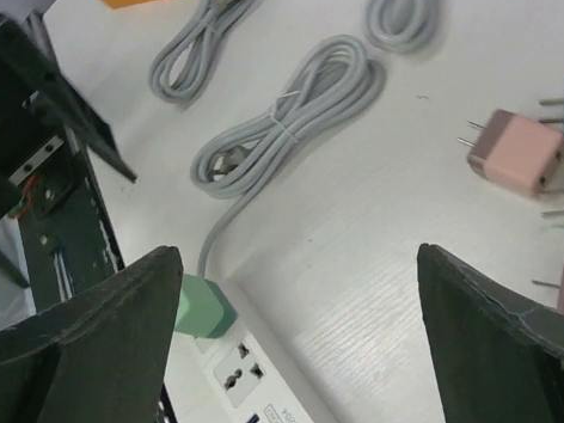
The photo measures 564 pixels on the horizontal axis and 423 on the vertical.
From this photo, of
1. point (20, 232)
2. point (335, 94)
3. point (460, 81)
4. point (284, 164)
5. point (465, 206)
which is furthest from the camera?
point (20, 232)

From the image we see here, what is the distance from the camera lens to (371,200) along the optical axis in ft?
1.247

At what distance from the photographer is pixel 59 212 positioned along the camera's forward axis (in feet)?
1.940

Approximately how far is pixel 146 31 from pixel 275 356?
0.443 meters

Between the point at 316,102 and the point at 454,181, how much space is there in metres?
0.125

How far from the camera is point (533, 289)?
30.0cm

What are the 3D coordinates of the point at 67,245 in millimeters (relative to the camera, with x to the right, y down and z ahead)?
(-229, 36, 563)

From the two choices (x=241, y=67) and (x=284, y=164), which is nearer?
(x=284, y=164)

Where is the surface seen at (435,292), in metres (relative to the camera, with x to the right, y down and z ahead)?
(0.039, 0.020, 0.129)

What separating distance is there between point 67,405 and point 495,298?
0.078 m

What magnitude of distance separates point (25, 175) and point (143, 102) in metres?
0.226

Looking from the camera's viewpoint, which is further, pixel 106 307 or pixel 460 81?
pixel 460 81

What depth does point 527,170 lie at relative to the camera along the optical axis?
0.298 meters

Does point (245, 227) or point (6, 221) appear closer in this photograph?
point (245, 227)

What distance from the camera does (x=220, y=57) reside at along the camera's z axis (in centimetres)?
52.9

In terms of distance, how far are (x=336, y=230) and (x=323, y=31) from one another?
7.54 inches

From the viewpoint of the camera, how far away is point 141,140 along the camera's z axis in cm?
55.7

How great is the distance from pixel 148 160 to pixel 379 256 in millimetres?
284

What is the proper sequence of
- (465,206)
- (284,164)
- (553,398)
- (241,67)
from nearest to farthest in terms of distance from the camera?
(553,398) < (465,206) < (284,164) < (241,67)

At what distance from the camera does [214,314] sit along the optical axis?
359mm

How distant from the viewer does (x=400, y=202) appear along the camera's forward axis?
36.6 centimetres

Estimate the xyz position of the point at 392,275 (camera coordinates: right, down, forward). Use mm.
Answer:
(76, 43, 352)

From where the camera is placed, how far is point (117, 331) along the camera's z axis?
0.330ft
